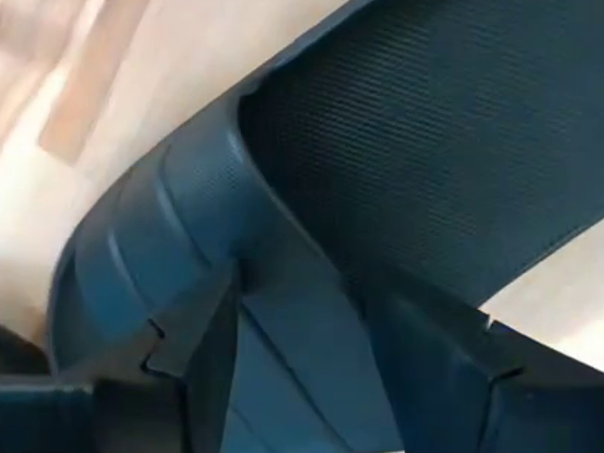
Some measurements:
Which direction, left or right, aligns the end effector with the black slide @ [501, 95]? Use a full sentence.
The side of the gripper that the black slide is on is the right.
What's the camera's distance to the black slide (inches)? Use a full sentence.
The estimated depth of the black slide from the camera is 4.6 inches.
